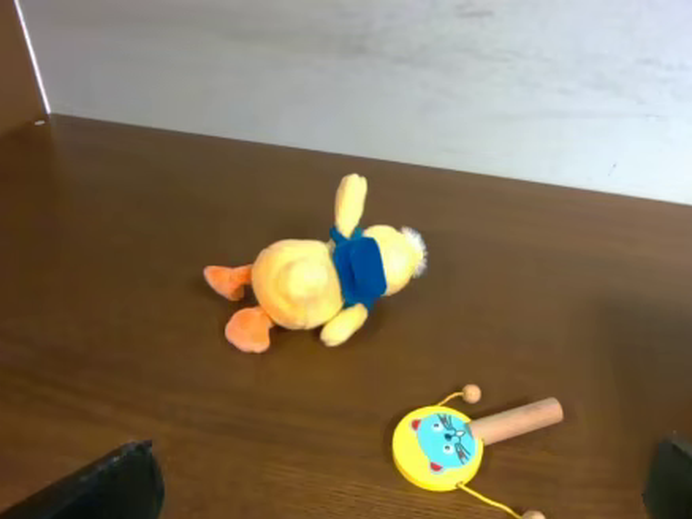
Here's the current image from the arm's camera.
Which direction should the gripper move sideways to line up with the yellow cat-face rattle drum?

Right

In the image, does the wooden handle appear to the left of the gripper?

No

